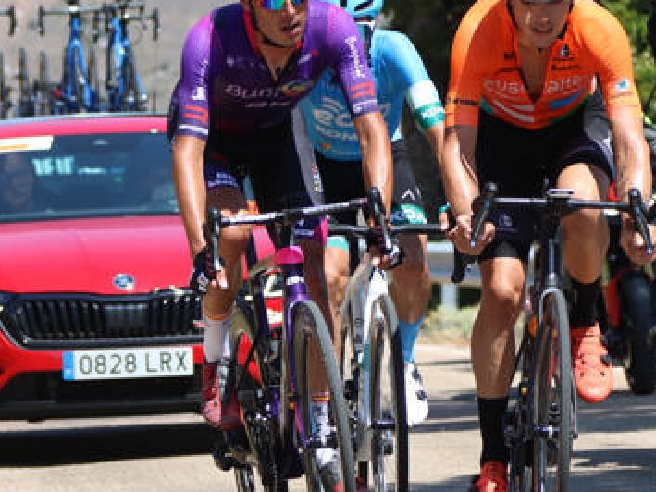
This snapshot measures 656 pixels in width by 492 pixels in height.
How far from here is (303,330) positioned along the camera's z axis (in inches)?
281

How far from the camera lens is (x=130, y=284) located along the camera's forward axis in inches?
441

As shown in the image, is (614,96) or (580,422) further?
(580,422)

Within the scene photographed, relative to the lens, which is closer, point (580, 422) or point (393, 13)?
point (580, 422)

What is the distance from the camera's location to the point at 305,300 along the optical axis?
23.6ft

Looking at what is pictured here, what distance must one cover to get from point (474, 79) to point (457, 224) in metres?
0.57

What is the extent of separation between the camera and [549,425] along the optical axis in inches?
271

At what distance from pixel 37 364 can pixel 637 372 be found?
3.92 m

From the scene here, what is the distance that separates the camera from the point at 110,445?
12.6 meters

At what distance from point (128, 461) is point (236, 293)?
3786 mm

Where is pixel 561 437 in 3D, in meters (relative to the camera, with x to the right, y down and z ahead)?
(0.69, 0.57, 6.67)

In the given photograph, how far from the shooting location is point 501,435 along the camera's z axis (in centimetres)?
745

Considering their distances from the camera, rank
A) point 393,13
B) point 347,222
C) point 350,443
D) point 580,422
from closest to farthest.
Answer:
1. point 350,443
2. point 347,222
3. point 580,422
4. point 393,13

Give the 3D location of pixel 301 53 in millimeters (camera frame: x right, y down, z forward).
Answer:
(-90, -645, 7545)

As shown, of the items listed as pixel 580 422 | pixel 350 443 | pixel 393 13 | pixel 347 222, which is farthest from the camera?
pixel 393 13

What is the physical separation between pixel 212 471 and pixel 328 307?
3409 mm

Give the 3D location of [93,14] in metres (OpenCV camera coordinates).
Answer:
(-3.36, -3.33, 32.36)

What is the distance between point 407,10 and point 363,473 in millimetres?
28613

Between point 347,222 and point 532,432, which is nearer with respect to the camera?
point 532,432

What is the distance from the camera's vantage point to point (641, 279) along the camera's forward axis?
502 inches

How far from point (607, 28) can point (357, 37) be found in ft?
2.73

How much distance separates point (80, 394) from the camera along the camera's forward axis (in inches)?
439

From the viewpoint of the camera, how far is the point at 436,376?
15.9 m
